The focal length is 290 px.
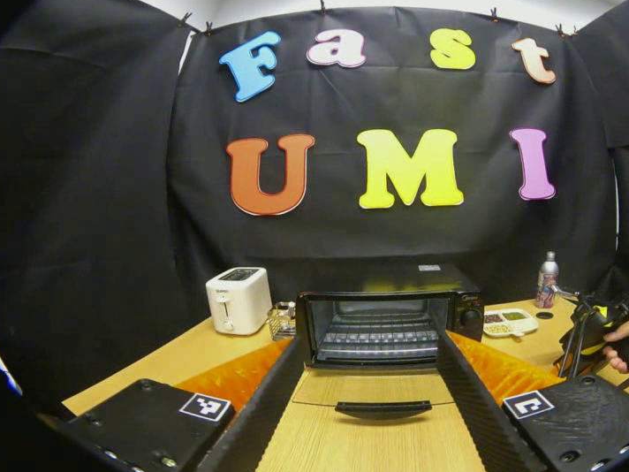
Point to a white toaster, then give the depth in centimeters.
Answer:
(238, 300), 64.0 centimeters

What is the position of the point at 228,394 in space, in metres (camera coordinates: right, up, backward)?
(-0.037, -0.070, -0.091)

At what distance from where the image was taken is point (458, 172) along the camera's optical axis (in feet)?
2.51

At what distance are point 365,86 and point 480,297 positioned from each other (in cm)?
80.2

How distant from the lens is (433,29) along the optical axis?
0.72 meters

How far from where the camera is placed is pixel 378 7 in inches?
28.78

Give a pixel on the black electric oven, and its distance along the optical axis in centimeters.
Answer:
[388,317], 60.6 centimeters

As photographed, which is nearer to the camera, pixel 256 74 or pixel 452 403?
pixel 452 403

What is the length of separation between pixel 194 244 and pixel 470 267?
0.93m

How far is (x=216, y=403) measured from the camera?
0.08 meters

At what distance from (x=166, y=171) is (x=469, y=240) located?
1.04 m

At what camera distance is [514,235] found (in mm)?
722

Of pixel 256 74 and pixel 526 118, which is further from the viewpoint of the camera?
pixel 256 74

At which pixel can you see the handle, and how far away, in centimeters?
(383, 408), 28.1 centimeters

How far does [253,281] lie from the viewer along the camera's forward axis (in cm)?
70.1

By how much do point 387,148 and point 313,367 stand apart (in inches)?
28.07

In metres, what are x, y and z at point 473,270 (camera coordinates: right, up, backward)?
(0.481, -0.127, -0.765)

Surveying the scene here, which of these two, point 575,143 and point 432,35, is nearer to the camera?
point 575,143

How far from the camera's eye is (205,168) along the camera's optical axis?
0.89 m

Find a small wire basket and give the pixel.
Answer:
(282,321)

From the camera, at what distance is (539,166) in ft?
2.19
